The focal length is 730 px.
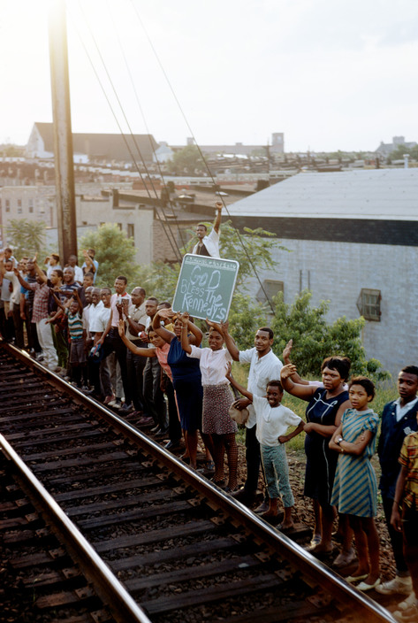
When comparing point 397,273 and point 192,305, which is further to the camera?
point 397,273

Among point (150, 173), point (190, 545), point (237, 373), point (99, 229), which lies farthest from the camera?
point (150, 173)

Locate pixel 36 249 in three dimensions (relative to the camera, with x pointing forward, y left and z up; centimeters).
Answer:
(4112, 965, 349)

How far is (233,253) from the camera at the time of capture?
20453 millimetres

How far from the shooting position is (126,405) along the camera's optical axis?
37.0 feet

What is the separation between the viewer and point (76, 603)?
5.63 metres

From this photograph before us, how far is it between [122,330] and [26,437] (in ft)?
6.43

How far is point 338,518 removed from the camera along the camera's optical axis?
22.1 feet

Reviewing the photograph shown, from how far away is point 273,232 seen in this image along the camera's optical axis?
1000 inches

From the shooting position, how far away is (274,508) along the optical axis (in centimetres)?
715

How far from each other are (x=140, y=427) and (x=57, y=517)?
11.3 ft

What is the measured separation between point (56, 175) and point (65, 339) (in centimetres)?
407

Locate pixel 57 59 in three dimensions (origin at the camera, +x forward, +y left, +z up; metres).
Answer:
(15.62, 3.22, 5.35)

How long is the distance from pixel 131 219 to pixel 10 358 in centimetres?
3022

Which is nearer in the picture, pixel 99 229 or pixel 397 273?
pixel 397 273

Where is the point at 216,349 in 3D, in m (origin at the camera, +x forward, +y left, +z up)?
(8.03, -0.08, -0.42)

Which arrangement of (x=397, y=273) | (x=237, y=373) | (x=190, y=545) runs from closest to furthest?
(x=190, y=545), (x=237, y=373), (x=397, y=273)

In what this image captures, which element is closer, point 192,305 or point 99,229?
point 192,305

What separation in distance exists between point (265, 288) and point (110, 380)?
14.0 metres

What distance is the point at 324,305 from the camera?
16.5 meters

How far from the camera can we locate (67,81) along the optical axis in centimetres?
1573

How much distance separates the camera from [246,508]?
6.90 m

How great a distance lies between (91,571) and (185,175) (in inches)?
2812
